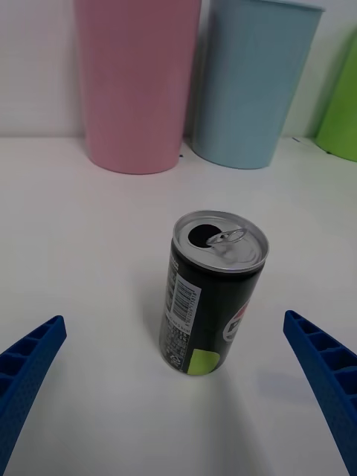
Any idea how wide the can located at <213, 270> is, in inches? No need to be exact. Just about 2in.
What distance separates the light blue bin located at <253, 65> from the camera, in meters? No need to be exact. About 0.40m from the camera.
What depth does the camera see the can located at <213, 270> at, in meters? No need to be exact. Roughly 0.14m.
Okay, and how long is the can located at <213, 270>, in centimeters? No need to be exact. I'd put the can located at <213, 270> at 11cm.
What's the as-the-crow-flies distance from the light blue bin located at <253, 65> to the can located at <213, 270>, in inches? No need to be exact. Approximately 15in.
